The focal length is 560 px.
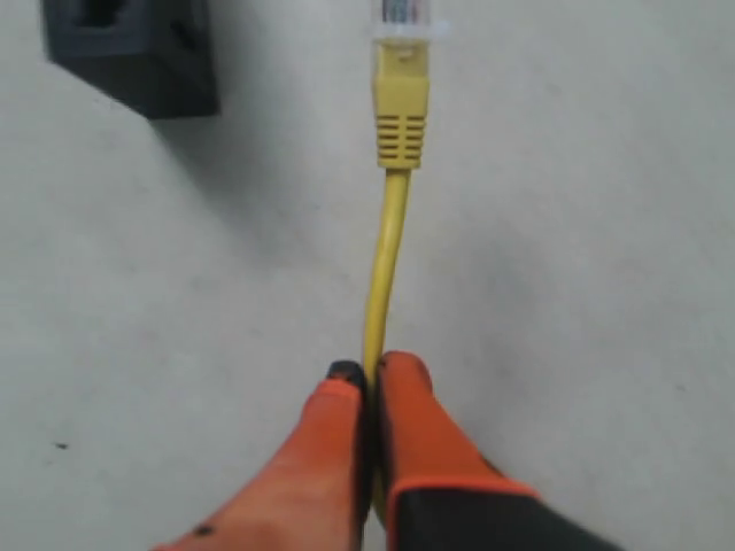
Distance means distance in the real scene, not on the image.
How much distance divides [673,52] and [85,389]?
0.21m

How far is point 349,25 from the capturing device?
183mm

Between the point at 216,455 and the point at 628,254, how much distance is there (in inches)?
5.67

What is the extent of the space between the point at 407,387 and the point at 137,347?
112mm

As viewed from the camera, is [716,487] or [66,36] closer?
[66,36]

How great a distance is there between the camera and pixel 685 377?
17.8cm

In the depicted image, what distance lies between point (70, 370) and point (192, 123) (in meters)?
0.09

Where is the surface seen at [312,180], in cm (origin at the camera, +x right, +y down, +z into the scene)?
(-1.7, -2.3, 18.2)

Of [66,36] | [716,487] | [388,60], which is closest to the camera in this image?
[388,60]

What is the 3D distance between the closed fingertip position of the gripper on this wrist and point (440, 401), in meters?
0.06

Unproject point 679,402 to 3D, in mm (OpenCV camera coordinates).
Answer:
(97, 47, 177)

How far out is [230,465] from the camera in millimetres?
179

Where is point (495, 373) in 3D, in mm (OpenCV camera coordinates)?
(41, 38, 178)

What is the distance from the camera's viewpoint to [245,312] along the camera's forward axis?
0.18 metres

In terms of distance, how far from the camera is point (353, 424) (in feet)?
0.29

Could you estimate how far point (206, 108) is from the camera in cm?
17.8

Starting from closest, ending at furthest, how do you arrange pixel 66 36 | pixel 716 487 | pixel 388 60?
pixel 388 60, pixel 66 36, pixel 716 487

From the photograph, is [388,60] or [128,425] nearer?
[388,60]

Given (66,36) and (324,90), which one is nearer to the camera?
(66,36)

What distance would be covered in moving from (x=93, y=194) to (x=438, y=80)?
0.12 metres

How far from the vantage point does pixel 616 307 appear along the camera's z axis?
0.18 m

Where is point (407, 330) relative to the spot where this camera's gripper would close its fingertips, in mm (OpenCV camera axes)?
(11, -9, 59)

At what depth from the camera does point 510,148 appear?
18.1 cm

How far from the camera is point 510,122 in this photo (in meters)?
0.18

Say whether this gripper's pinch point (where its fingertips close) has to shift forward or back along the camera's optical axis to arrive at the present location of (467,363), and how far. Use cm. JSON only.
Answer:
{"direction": "forward", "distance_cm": 5.9}

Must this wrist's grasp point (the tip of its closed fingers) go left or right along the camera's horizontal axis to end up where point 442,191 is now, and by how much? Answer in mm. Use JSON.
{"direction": "right", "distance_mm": 23}
